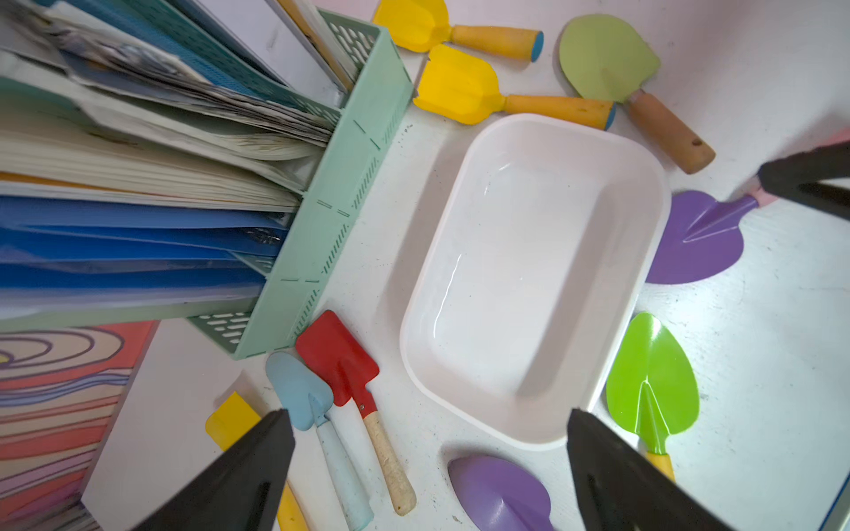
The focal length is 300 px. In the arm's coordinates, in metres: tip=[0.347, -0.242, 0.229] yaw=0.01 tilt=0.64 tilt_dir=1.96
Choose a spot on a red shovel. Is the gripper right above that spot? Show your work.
Red shovel: pixel (332, 352)
Where the gripper would land: (484, 338)
Error right in the image ~ -0.175 m
Error up in the image ~ -0.018 m
Image right, in the arm's axes = (cos(yaw), sin(yaw)) = (cos(0.01), sin(0.01)) = (1.000, 0.010)
Image up, in the arm's axes = (-sin(yaw), cos(yaw)) = (-0.010, 1.000)
Move = error right * image right + error up * image up = -0.175 * (1.000, 0.010) + (-0.018) * (-0.010, 1.000) = (-0.175, -0.020) m
Goal = tip + move = (0.347, -0.242) + (-0.175, -0.020) = (0.172, -0.262) m
Length of the move = sqrt((-0.175)**2 + (-0.020)**2) = 0.176 m
Lined up (within 0.02 m)? 0.176 >= 0.02, so no
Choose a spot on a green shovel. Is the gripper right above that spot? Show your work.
Green shovel: pixel (651, 390)
Where the gripper would land: (484, 338)
Error right in the image ~ 0.146 m
Error up in the image ~ -0.039 m
Image right, in the arm's axes = (cos(yaw), sin(yaw)) = (cos(0.01), sin(0.01)) = (1.000, 0.010)
Image up, in the arm's axes = (-sin(yaw), cos(yaw)) = (-0.010, 1.000)
Move = error right * image right + error up * image up = 0.146 * (1.000, 0.010) + (-0.039) * (-0.010, 1.000) = (0.146, -0.038) m
Goal = tip + move = (0.347, -0.242) + (0.146, -0.038) = (0.493, -0.280) m
Length of the move = sqrt(0.146**2 + (-0.038)**2) = 0.151 m
Lined up (within 0.02 m)? 0.151 >= 0.02, so no
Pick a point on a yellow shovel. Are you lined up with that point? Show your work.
Yellow shovel: pixel (414, 21)
Where the gripper would land: (484, 338)
Error right in the image ~ -0.071 m
Error up in the image ~ 0.350 m
Image right, in the arm's axes = (cos(yaw), sin(yaw)) = (cos(0.01), sin(0.01)) = (1.000, 0.010)
Image up, in the arm's axes = (-sin(yaw), cos(yaw)) = (-0.010, 1.000)
Move = error right * image right + error up * image up = -0.071 * (1.000, 0.010) + 0.350 * (-0.010, 1.000) = (-0.074, 0.349) m
Goal = tip + move = (0.347, -0.242) + (-0.074, 0.349) = (0.273, 0.107) m
Length of the move = sqrt((-0.074)**2 + 0.349**2) = 0.357 m
Lined up (within 0.02 m)? 0.357 >= 0.02, so no
